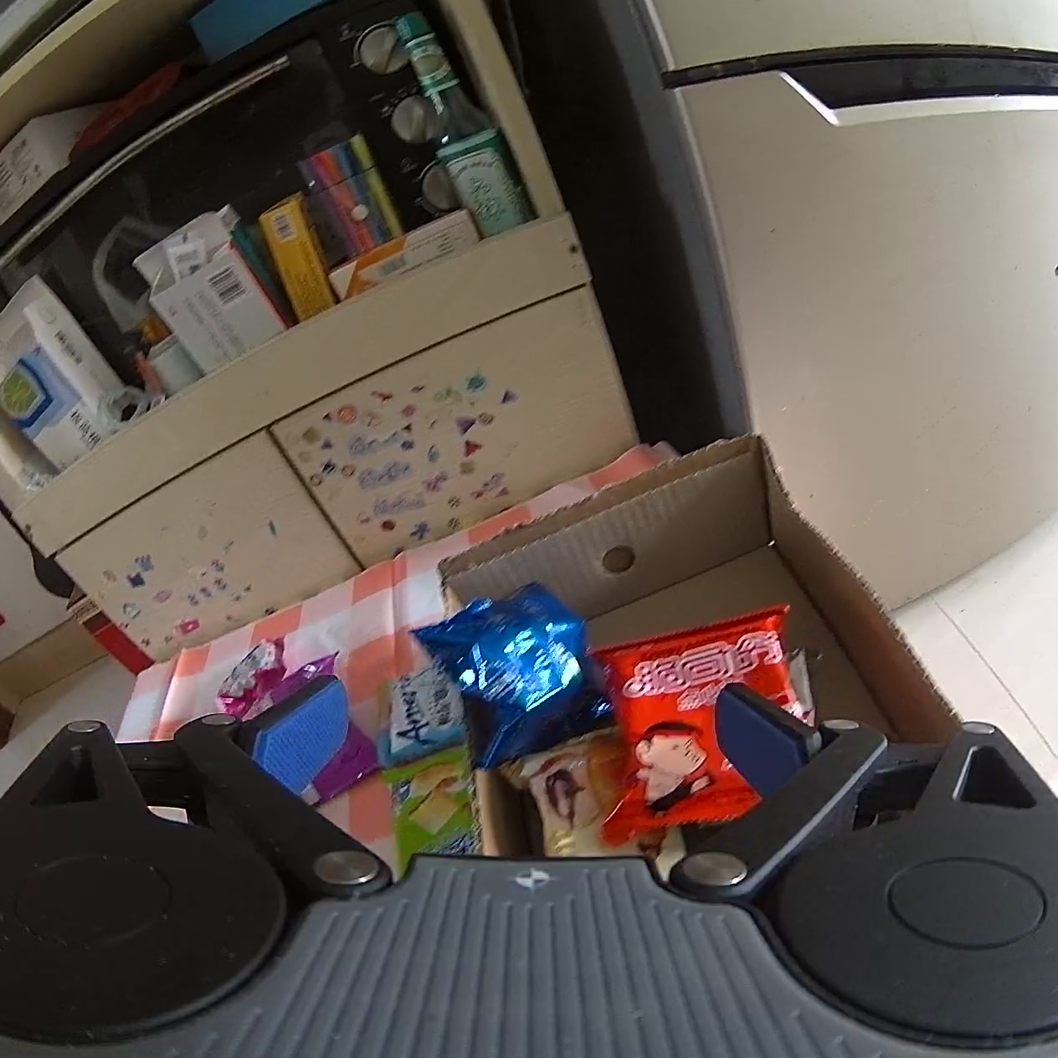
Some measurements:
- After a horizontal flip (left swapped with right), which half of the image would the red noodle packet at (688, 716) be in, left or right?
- left
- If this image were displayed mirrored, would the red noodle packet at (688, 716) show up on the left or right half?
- left
